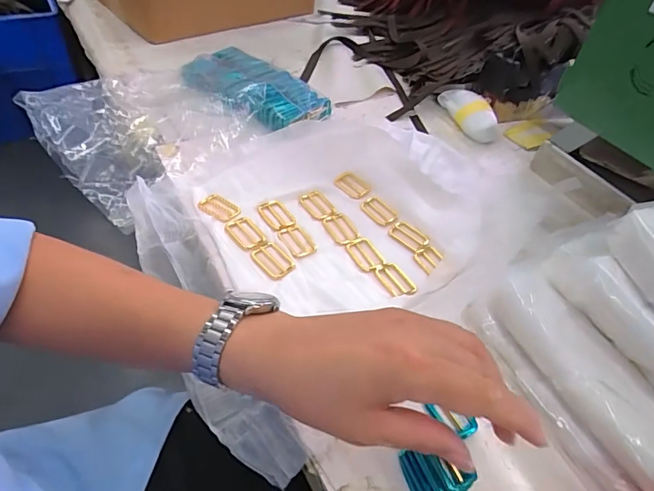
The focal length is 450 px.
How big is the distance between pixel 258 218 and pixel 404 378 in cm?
31.8

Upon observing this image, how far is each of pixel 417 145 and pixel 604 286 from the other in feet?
0.936

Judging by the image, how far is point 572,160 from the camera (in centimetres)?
59.3

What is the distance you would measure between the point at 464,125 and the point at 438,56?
8.08 inches

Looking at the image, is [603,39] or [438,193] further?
[438,193]

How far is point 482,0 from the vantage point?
857 millimetres

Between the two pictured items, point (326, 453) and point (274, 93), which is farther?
point (274, 93)

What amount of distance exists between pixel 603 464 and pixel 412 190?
326mm

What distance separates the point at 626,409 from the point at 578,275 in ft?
0.348

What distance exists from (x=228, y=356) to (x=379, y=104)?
562 mm

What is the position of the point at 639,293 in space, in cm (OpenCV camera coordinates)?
(23.3, 3.6, 33.3)

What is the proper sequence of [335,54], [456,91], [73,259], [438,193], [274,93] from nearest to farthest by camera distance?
[73,259] < [438,193] < [274,93] < [456,91] < [335,54]

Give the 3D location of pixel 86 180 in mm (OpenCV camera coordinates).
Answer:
(-295, -80, 548)

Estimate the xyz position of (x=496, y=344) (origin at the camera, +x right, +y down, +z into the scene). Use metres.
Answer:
(0.157, 0.092, 0.415)

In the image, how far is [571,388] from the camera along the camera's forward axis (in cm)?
35.7

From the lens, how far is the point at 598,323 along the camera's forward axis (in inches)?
15.04

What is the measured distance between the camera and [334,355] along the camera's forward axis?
0.862 ft

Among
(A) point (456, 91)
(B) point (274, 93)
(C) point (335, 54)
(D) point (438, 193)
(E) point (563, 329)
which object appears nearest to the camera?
(E) point (563, 329)

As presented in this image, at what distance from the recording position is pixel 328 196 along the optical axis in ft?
1.830

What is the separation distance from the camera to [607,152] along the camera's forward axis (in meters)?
0.566

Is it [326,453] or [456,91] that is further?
[456,91]

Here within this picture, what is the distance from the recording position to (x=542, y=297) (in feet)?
1.284

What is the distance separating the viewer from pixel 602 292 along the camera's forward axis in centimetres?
36.2
